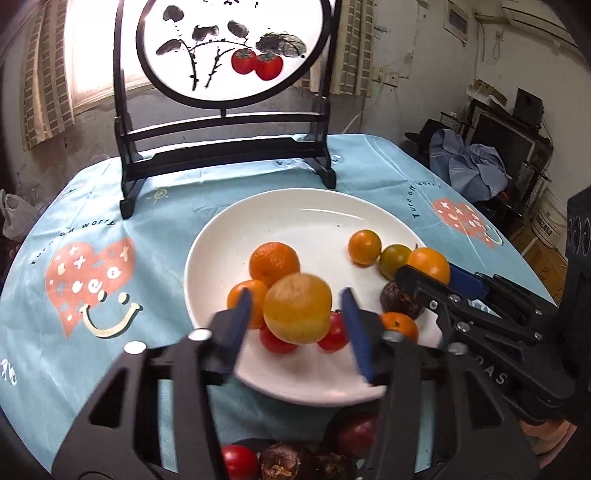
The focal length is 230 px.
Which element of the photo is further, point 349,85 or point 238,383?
point 349,85

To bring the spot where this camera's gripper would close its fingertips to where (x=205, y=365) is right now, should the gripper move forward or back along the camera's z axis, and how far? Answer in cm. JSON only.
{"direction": "back", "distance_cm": 7.0}

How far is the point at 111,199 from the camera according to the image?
0.30 meters

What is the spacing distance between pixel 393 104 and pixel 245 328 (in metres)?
1.30

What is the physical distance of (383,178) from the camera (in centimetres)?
40.3

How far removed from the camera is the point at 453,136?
85.8cm

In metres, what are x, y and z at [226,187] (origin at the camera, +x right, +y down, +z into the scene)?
(-0.109, -0.074, 0.342)

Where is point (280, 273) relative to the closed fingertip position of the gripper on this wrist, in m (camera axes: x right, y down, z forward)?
(-0.011, -0.003, 0.051)

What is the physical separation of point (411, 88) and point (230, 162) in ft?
3.90

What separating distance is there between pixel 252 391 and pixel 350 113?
111.4 cm

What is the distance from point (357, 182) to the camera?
0.39 meters

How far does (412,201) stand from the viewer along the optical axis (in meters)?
0.35

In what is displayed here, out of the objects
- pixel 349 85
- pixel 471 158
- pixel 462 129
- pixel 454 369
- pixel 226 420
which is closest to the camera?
pixel 454 369

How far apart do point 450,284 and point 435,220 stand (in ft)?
0.69

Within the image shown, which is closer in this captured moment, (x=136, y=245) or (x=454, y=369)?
(x=454, y=369)

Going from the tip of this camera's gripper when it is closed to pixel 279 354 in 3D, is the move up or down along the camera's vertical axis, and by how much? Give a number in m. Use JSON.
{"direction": "down", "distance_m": 0.060}

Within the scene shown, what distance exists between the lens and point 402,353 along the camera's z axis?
0.205ft

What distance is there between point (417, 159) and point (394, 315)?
3.873 ft

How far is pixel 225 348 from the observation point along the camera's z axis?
7.0cm

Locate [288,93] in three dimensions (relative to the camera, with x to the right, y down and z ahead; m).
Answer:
(-0.031, -0.613, 0.855)

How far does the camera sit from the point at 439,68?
2.869ft

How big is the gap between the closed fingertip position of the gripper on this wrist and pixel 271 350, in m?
0.06

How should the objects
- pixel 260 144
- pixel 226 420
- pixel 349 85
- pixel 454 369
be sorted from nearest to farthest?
pixel 454 369, pixel 226 420, pixel 260 144, pixel 349 85

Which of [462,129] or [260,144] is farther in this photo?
[462,129]

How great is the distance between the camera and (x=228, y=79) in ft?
0.90

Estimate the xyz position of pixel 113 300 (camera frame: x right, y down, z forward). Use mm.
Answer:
(-190, 69, 173)

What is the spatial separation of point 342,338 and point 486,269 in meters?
0.26
